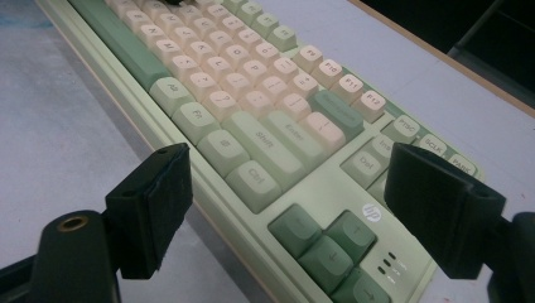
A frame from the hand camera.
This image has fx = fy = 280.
In camera coordinates, the green arrow keys @ (328, 243) has a depth of 12 centimeters.
